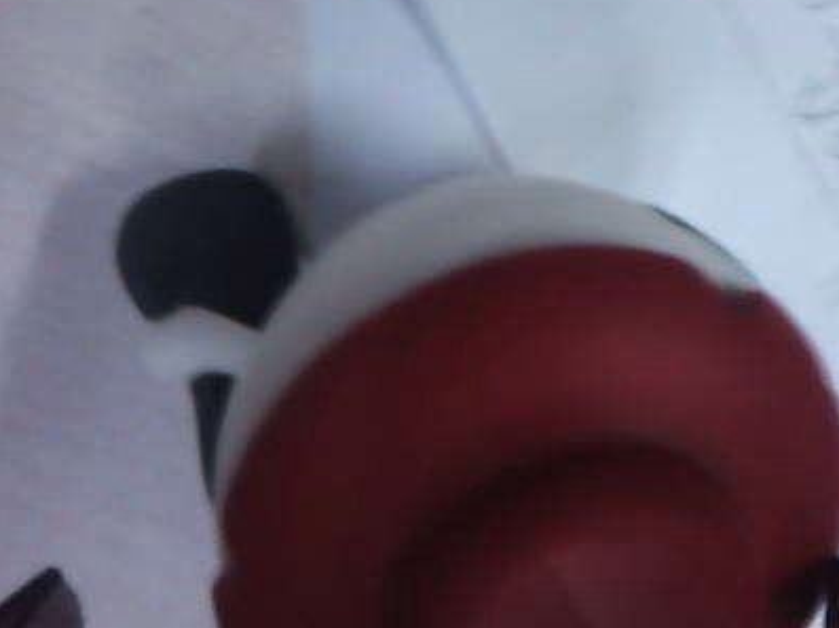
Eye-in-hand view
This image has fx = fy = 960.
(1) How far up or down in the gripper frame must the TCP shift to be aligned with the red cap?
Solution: Up by 1.9 cm
